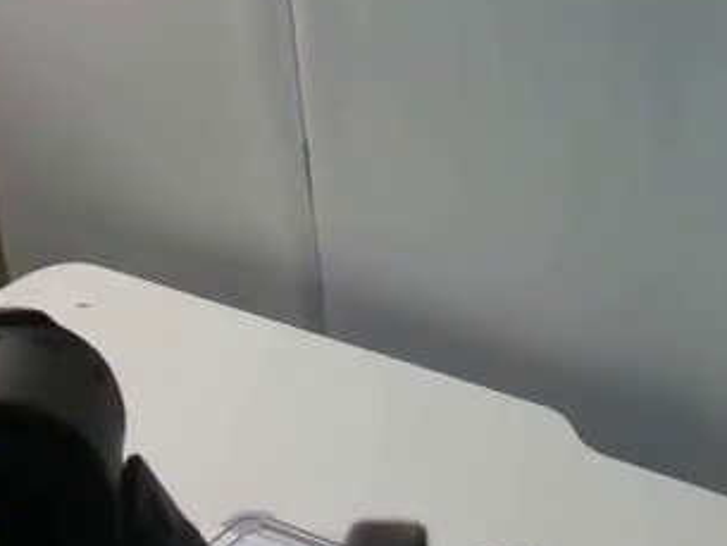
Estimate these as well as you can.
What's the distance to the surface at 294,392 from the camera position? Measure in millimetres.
about 1016 millimetres
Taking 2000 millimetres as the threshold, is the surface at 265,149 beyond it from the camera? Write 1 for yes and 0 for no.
0
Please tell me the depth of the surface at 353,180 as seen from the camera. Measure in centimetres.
about 106.0 centimetres
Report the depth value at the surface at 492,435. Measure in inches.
about 37.3 inches
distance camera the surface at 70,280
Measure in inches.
about 47.4 inches
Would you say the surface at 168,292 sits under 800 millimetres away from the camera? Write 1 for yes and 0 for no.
0
